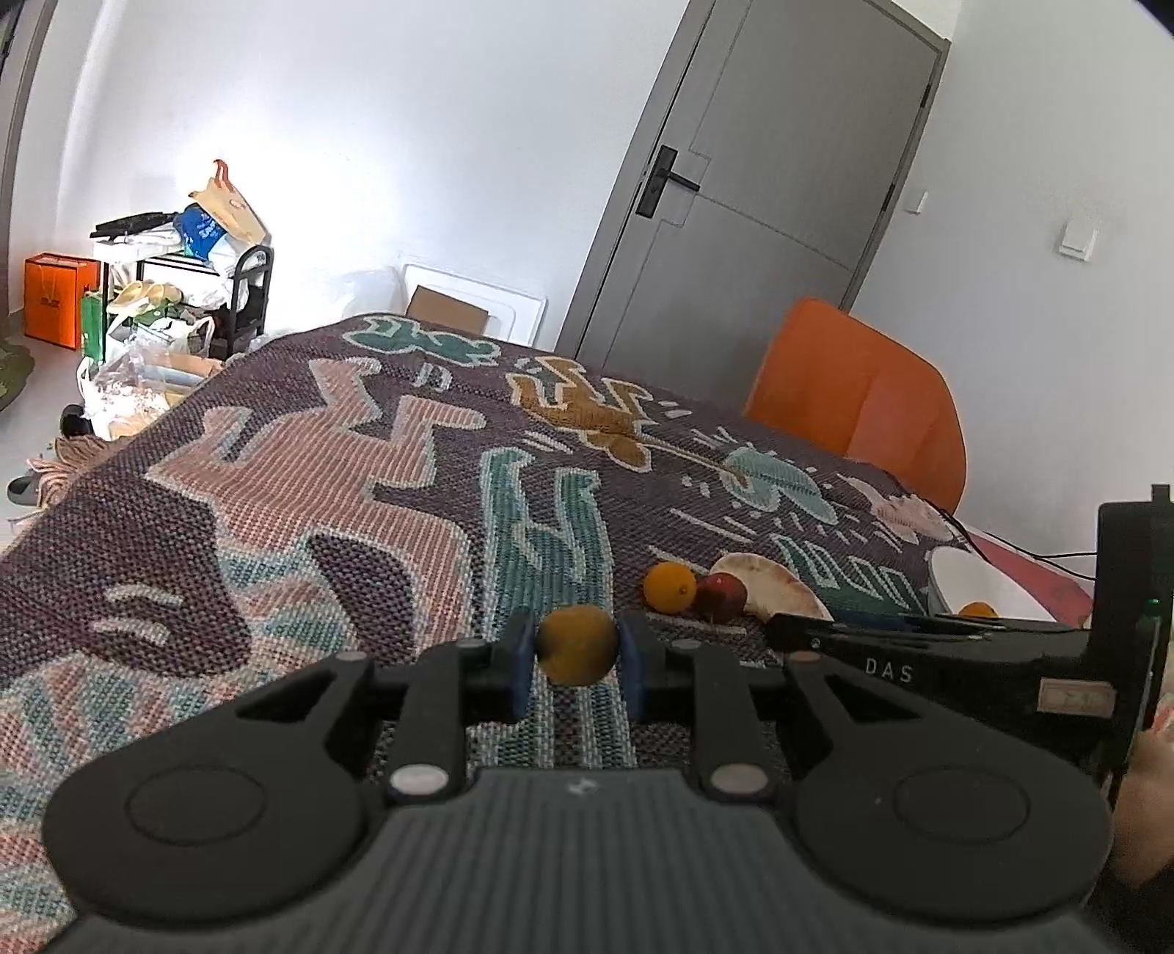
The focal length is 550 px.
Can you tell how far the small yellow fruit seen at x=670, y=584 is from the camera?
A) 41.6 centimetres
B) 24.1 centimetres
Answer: B
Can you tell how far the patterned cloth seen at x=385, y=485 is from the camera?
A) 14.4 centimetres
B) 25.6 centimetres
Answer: B
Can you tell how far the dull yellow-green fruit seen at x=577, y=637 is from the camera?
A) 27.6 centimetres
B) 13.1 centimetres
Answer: B
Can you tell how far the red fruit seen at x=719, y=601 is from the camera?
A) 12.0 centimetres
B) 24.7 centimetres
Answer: B
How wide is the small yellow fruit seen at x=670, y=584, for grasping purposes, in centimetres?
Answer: 2.5 centimetres.
